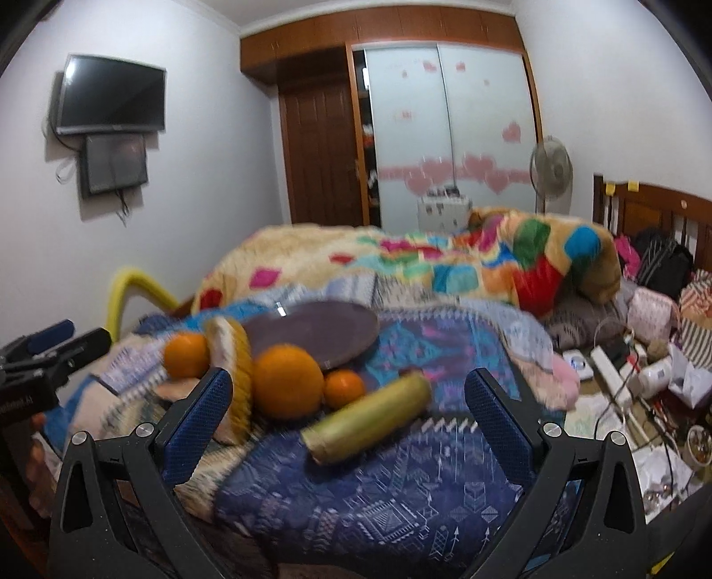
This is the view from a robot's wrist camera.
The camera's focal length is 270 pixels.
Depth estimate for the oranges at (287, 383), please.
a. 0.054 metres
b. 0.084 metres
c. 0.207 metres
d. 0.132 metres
c.
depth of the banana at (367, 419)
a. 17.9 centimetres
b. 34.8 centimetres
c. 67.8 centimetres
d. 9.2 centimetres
a.
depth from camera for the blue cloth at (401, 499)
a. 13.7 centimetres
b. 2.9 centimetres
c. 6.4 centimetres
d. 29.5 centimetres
a.
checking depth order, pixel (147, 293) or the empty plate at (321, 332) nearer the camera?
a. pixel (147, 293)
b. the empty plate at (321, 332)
b.
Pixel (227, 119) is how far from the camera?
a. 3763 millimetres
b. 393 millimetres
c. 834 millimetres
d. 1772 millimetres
d.
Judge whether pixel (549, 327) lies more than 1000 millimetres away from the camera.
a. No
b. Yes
a.
